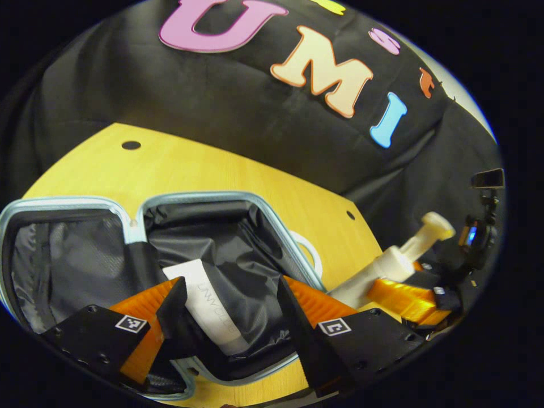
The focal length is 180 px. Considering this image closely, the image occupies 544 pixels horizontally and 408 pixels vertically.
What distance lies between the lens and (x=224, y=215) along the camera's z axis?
0.306m

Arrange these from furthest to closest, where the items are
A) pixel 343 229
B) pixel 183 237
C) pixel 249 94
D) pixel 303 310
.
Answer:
pixel 343 229
pixel 249 94
pixel 183 237
pixel 303 310

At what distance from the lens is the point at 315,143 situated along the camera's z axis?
23.67 inches

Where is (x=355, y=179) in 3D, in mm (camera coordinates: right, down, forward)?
(390, -125, 776)

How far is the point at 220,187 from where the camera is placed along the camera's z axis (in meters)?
0.422

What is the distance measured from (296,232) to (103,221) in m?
0.410

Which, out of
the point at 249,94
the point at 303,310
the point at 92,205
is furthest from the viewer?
the point at 249,94

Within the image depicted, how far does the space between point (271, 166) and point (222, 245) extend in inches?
17.78

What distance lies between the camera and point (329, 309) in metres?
0.091

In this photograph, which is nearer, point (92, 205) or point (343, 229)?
point (92, 205)

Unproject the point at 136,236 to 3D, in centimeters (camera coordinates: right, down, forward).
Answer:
(-14.2, 4.0, 15.0)

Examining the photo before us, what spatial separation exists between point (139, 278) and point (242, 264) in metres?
0.177

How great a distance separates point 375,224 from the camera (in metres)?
0.980

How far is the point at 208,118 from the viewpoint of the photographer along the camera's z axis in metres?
0.460

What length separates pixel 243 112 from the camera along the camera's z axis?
1.529 ft

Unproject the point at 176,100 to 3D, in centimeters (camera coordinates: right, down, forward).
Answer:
(-25.2, -34.3, 38.5)

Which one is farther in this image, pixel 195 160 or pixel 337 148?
pixel 337 148

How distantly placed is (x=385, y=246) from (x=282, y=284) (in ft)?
3.352

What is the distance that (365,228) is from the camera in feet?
2.535

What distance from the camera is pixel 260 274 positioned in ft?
0.912

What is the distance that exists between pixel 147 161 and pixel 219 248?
29.5 cm

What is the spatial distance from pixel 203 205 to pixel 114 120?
1.642ft
